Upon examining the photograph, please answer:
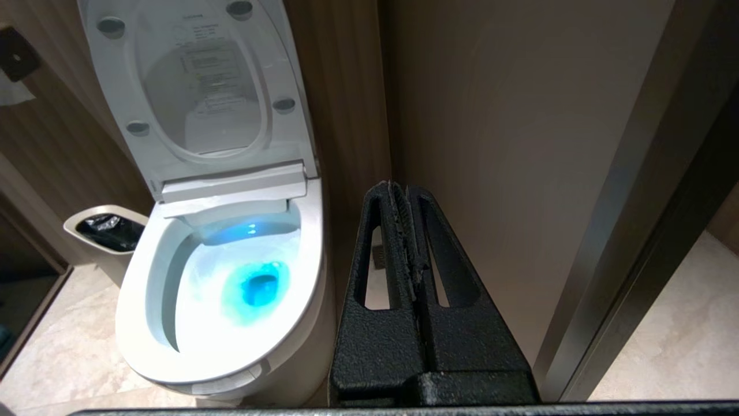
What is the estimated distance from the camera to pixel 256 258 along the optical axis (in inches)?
36.53

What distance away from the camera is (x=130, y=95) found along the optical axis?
697 mm

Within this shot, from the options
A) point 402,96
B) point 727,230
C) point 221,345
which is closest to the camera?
point 221,345

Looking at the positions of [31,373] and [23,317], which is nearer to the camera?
[31,373]

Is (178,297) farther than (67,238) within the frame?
No

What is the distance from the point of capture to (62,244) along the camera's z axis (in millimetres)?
1256

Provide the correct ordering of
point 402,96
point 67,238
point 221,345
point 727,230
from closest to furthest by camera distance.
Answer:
point 221,345
point 402,96
point 727,230
point 67,238

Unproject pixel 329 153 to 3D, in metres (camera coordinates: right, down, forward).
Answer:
(-0.120, -0.174, 1.143)

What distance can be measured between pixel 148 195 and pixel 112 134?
22.1 cm

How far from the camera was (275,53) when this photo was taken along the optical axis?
689 mm

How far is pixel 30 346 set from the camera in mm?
1093

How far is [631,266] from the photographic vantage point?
17.5cm

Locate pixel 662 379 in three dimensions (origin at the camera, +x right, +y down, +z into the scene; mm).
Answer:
(664, 382, 819)

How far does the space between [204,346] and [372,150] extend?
0.709 m

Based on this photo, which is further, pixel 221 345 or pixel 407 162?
pixel 407 162

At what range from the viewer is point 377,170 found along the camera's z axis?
47.75 inches

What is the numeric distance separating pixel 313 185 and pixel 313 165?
4.4cm

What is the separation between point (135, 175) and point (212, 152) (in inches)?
16.65

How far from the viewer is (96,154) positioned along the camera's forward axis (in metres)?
1.050

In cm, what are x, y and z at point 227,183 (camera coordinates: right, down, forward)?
(-31.3, -6.0, 82.1)

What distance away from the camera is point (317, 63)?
951 mm

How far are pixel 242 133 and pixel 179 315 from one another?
416 mm

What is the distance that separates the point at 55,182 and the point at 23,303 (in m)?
0.457
